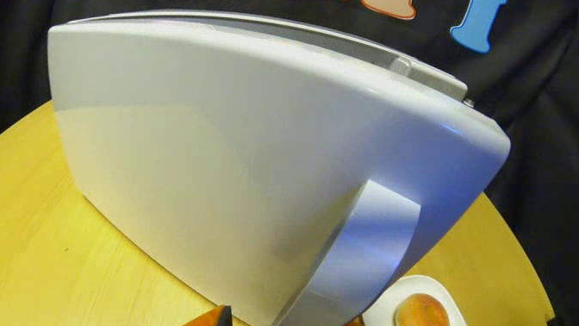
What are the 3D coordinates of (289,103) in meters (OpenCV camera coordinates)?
(0.000, -0.022, 0.088)

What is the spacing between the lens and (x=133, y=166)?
0.156m

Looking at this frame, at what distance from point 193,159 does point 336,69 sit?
0.081m

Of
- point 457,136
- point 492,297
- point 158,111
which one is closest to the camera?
point 457,136

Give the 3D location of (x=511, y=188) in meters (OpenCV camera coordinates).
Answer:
(0.795, 0.069, 0.744)

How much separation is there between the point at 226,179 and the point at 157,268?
0.190m

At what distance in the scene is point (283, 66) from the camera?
83 millimetres

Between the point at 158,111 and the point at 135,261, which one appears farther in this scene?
the point at 135,261

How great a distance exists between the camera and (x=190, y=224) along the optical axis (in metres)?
0.153

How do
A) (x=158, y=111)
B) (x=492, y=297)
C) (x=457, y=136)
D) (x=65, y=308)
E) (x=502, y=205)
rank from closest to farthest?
(x=457, y=136) → (x=158, y=111) → (x=65, y=308) → (x=492, y=297) → (x=502, y=205)

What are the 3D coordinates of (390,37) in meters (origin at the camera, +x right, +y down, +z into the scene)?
(0.260, -0.372, 0.608)

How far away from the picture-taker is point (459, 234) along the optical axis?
15.62 inches

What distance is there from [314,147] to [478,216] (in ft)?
1.774

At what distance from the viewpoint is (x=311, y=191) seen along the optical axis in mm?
101

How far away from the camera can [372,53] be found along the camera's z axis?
0.787ft

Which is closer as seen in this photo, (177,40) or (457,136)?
(457,136)

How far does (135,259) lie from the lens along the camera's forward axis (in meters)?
0.237

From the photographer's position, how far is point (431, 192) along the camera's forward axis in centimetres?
7.9

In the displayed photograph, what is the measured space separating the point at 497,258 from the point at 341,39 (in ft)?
1.513

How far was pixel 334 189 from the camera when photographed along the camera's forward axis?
3.74 inches

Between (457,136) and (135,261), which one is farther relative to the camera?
(135,261)

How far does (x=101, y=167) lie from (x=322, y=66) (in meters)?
0.198

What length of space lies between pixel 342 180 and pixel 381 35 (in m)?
0.674
